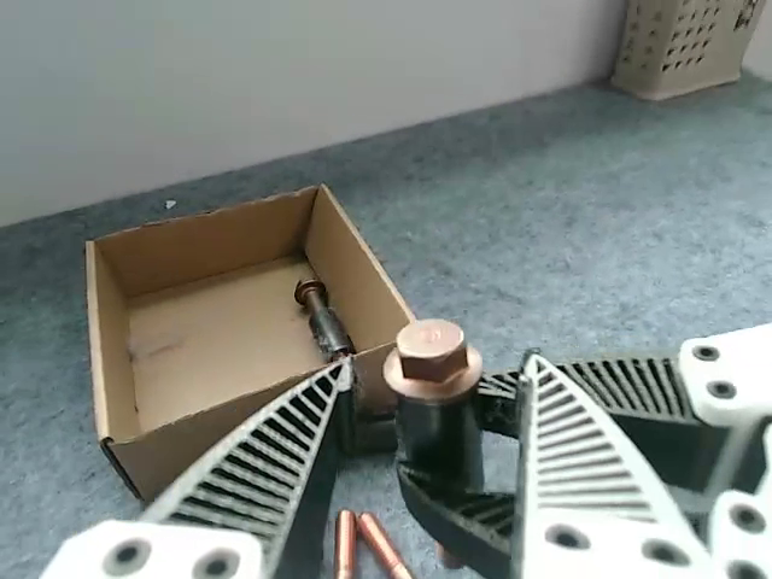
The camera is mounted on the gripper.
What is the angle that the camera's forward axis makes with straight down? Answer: 48 degrees.
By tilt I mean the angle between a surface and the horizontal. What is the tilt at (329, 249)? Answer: 70 degrees.
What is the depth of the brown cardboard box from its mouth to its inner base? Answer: 5 centimetres.
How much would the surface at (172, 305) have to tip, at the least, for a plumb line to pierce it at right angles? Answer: 1 degree.
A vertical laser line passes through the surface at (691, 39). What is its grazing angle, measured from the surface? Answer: 1 degree.
